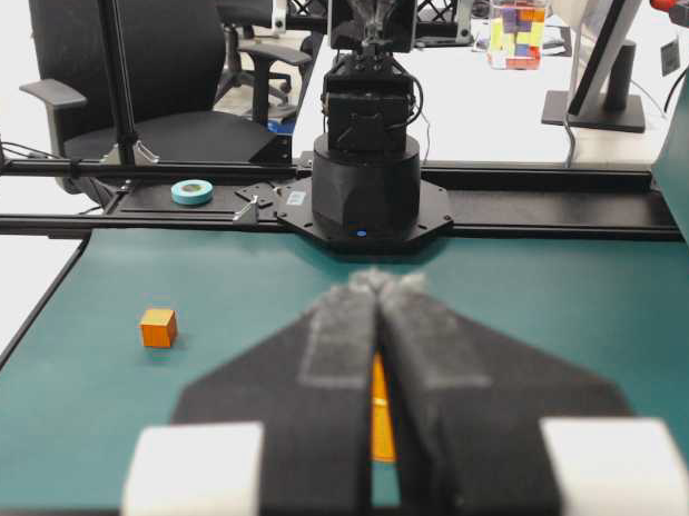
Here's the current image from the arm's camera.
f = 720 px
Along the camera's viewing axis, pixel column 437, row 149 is 1.046 m out.
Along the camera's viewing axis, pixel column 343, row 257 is 0.746 m out.
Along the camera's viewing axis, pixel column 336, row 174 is 0.739 m out.
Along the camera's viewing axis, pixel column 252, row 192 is 0.868 m out.
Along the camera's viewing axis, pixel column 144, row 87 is 1.564 m out.
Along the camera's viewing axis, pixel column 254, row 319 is 0.651 m out.
